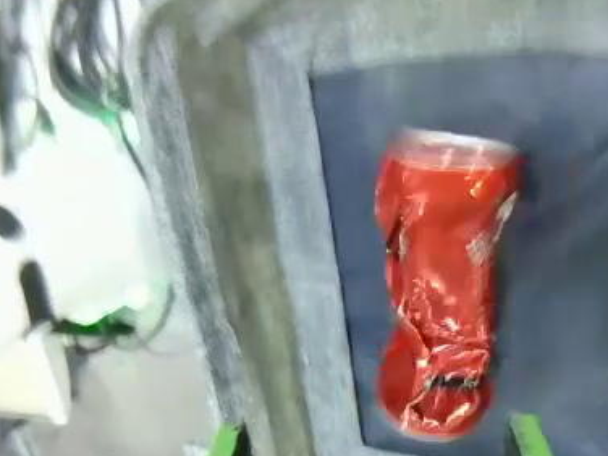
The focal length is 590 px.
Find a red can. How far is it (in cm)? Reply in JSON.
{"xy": [445, 282], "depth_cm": 22.9}
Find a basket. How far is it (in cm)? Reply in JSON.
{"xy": [219, 232], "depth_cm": 24.6}
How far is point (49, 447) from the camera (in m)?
2.690
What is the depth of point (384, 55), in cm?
23.6
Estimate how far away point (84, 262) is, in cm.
44.3
